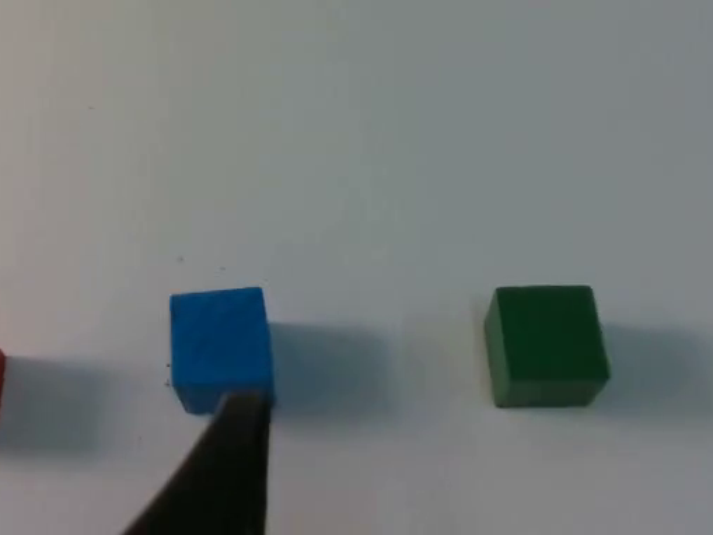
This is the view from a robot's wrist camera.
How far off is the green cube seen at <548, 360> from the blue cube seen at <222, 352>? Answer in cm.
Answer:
16.1
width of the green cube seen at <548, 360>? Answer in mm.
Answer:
57
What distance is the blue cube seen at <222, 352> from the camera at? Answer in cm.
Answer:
42.9
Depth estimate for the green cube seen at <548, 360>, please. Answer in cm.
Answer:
42.0
